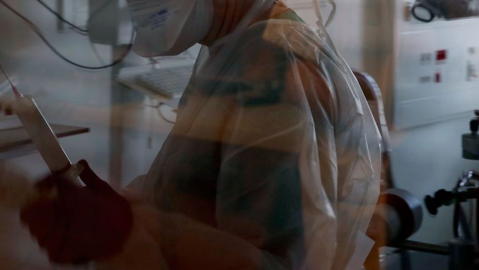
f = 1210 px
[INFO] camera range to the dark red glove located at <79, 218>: 165 centimeters
